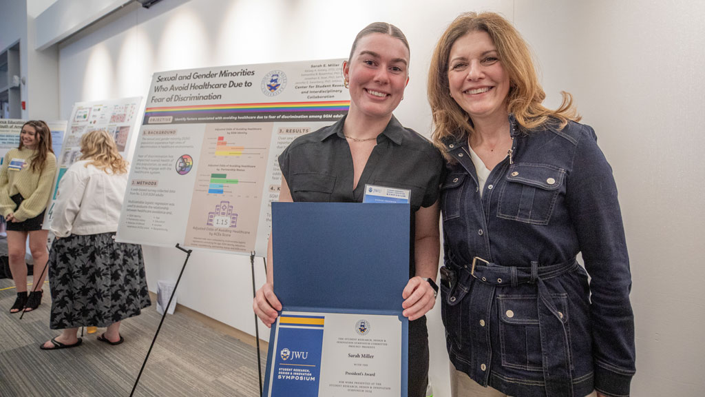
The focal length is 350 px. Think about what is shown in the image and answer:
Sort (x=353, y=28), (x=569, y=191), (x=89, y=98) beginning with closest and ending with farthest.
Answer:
(x=569, y=191) < (x=353, y=28) < (x=89, y=98)

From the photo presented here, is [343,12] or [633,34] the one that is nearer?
[633,34]

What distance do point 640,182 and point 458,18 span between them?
3.39 feet

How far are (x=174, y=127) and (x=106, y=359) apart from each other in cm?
194

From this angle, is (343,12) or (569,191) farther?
(343,12)

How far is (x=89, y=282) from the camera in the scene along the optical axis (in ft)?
9.18

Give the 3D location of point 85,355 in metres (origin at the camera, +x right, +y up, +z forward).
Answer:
(-2.07, -1.22, 2.75)

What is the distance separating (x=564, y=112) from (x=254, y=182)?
1.41 m

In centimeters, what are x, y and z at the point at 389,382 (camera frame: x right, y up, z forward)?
(9, -44, 85)

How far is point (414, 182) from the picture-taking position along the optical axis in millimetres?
1115

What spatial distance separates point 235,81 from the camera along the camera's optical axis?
6.60 feet

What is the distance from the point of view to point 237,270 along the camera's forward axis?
3.19m

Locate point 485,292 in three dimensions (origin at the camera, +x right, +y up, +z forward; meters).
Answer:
(0.37, -0.26, 0.98)

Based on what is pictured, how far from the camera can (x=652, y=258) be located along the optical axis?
1433 mm

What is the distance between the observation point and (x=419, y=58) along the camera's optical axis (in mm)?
2119

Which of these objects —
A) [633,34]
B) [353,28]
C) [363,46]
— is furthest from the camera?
[353,28]

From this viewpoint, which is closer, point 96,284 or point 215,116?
point 215,116

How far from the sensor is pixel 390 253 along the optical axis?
895 mm

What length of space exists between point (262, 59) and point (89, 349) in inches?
109

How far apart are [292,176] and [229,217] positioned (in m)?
0.79

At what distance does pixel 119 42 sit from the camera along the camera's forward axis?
455 cm

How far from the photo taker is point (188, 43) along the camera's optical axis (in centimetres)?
362

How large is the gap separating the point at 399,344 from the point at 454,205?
435 millimetres
